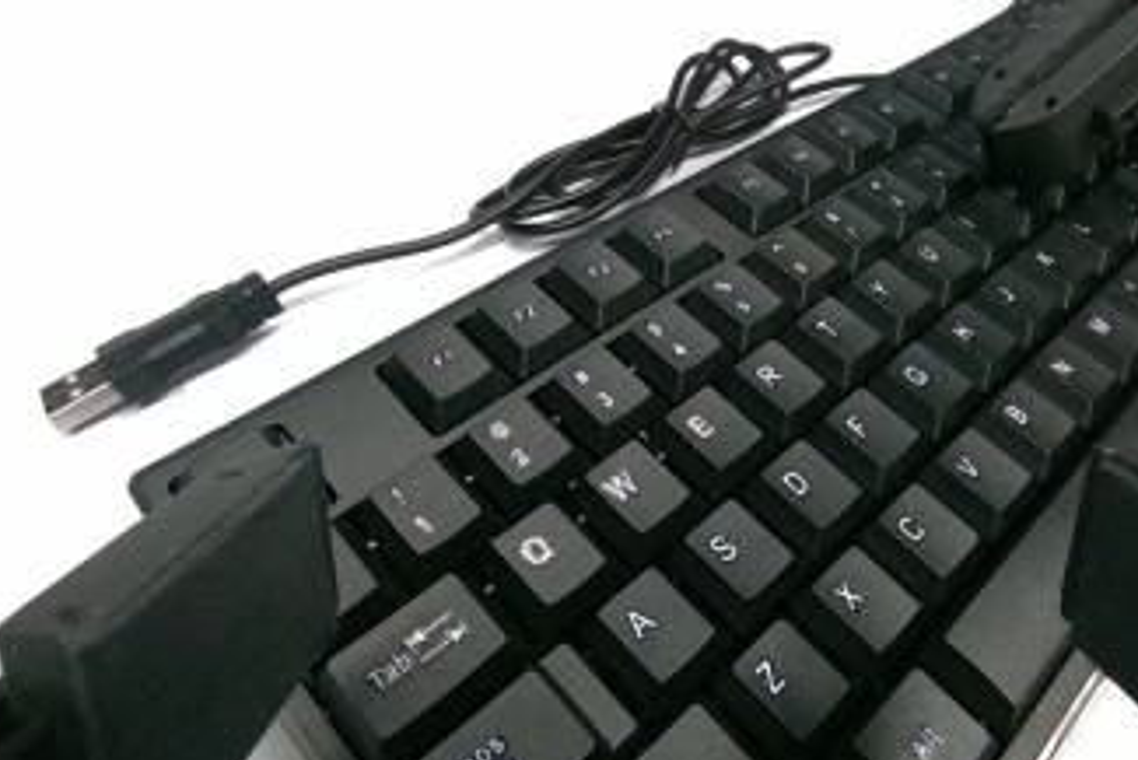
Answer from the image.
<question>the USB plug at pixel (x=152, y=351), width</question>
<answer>about 12 mm</answer>
